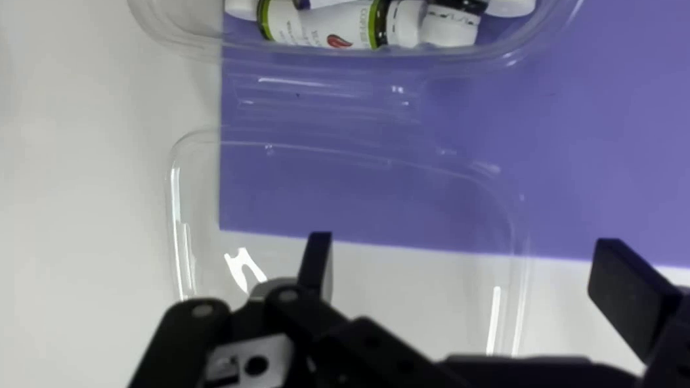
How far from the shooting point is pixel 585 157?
202 mm

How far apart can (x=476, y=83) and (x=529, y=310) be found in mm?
107

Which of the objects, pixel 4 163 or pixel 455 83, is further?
pixel 4 163

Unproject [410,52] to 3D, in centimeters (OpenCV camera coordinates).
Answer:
(3.0, -6.5, 22.1)

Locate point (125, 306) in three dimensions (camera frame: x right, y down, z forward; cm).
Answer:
(-13.5, 7.0, 30.7)

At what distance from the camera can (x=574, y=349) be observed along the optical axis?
207 millimetres

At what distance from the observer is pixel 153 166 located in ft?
0.966

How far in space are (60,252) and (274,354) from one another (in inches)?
10.62

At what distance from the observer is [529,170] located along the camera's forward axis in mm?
211

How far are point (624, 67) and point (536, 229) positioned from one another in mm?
77

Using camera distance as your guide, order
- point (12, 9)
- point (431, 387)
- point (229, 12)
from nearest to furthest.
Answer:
point (431, 387) < point (229, 12) < point (12, 9)

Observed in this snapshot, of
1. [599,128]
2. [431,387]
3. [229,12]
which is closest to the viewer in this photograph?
[431,387]

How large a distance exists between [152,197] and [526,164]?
214 mm

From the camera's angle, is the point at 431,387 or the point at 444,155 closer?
the point at 431,387

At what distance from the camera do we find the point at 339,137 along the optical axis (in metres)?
0.246

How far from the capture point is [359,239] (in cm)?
24.4

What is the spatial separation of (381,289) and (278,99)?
11.3 centimetres

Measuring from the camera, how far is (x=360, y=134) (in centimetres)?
24.2

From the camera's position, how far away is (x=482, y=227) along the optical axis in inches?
8.68

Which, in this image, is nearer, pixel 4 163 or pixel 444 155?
pixel 444 155

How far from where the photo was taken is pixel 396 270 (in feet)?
0.780

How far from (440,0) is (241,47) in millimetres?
122

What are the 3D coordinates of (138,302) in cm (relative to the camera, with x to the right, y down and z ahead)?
(-12.6, 6.7, 30.3)
